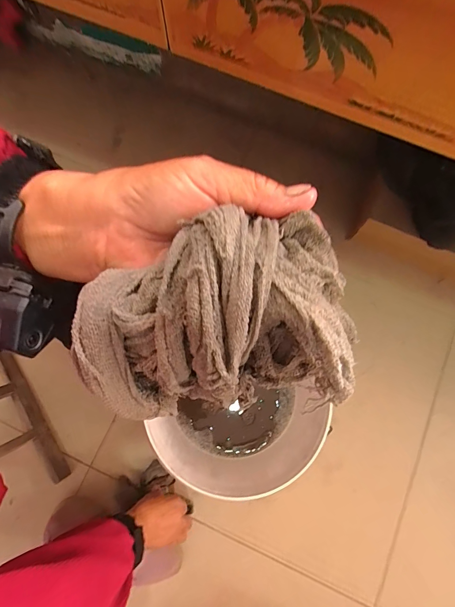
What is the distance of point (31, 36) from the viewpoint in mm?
787

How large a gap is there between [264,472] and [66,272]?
41.9cm

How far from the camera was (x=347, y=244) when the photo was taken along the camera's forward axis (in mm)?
754

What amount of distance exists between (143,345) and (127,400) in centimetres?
4.0

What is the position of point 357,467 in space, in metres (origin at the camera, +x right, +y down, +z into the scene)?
(0.255, 0.323, 0.633)

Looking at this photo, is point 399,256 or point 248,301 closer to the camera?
point 248,301

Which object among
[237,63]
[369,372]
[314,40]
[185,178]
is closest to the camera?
[185,178]

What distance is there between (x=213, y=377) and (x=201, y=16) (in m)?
0.312

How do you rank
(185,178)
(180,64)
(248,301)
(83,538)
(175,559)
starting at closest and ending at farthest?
1. (248,301)
2. (185,178)
3. (83,538)
4. (175,559)
5. (180,64)

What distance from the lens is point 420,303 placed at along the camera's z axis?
736mm

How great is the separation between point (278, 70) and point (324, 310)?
268mm

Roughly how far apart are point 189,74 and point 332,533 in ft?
3.620

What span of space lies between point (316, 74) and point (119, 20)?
19.6 centimetres

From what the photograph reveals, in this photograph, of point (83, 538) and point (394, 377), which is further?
point (394, 377)

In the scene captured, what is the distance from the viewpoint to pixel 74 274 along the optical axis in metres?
0.188

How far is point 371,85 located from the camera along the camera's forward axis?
0.879 feet

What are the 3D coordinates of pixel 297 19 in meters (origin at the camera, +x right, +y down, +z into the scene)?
(0.054, -0.219, 0.248)

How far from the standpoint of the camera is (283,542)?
2.033ft

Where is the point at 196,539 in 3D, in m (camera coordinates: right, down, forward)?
(-0.059, 0.453, 0.617)

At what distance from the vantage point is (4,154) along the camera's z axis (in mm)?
177

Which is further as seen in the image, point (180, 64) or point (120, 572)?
point (180, 64)

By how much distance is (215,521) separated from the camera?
626mm

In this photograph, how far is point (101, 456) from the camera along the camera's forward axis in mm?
652
